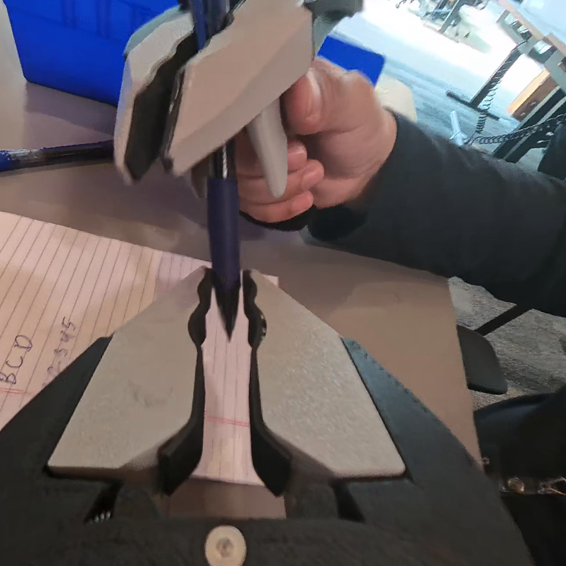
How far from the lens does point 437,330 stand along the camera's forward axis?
28.1 cm

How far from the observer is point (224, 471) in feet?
0.507

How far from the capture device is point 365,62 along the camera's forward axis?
295mm

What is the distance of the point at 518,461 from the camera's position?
0.985 feet

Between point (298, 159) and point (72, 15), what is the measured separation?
212 mm

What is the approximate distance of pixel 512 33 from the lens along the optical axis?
3.033 m

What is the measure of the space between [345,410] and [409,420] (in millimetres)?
13

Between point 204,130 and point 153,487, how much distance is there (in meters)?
0.080

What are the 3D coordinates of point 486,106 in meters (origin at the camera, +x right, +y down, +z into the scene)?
(1.798, -1.603, 3.699)

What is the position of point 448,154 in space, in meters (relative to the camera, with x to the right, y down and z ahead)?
(0.112, -0.089, 0.277)

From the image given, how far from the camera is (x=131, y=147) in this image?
0.086 m

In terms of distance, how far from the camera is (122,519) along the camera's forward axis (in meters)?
0.048

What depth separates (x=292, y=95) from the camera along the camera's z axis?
13.6 centimetres

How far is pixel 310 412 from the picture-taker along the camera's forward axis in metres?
0.075

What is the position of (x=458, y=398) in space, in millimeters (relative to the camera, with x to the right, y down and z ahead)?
(110, 76, 247)
